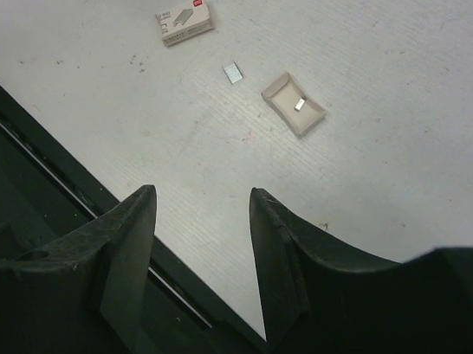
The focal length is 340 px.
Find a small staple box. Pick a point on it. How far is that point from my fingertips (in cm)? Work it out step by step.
Where the fingertips would meet: pixel (202, 193), depth: about 14.9 cm
Small staple box: pixel (186, 21), depth: about 32.7 cm
Ahead = object depth - fingertip depth = 32.7 - 14.9 = 17.8 cm
Right of the fingertips: about -1.8 cm
Down from the fingertips: about -14.3 cm
Straight-line distance = sqrt(ahead^2 + right^2 + down^2) = sqrt(17.8^2 + (-1.8)^2 + (-14.3)^2) = 22.9 cm
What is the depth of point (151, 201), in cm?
13.3
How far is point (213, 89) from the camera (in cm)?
32.9
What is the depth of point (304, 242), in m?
0.084
